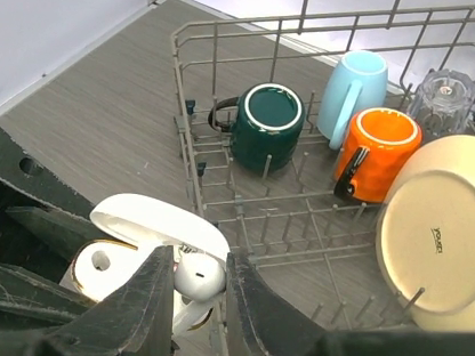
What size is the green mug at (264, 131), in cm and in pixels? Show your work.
Physical span ≈ 10.9 cm
Edges: (245, 92), (282, 167)
Span in the image = √((282 − 245)² + (167 − 92)²) = 84 px
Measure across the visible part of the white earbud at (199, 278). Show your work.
Physical span ≈ 1.4 cm
Edges: (190, 298), (211, 257)
Span in the image = √((211 − 190)² + (298 − 257)²) = 46 px
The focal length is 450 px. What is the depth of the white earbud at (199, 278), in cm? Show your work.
Distance = focal length × physical span / span in the image = 450 × 1.4 / 46 = 13.7 cm
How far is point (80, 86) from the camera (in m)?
0.726
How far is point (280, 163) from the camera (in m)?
0.579
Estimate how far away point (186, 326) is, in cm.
15.7
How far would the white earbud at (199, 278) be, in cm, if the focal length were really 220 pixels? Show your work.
Distance = focal length × physical span / span in the image = 220 × 1.4 / 46 = 6.7 cm
